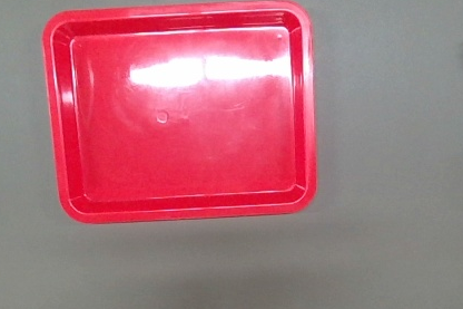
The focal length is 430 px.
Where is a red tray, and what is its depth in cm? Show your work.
Pixel: (181, 110)
Edge pixels: (51, 119), (314, 105)
Apparent size = √((314 − 51)² + (119 − 105)²) = 263 px
Real size ≈ 32.9 cm
Distance = focal length × real size / apparent size = 430 × 32.9 / 263 = 53.8 cm
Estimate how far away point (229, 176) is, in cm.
57.8
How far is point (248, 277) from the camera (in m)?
0.598
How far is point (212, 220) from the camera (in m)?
0.585
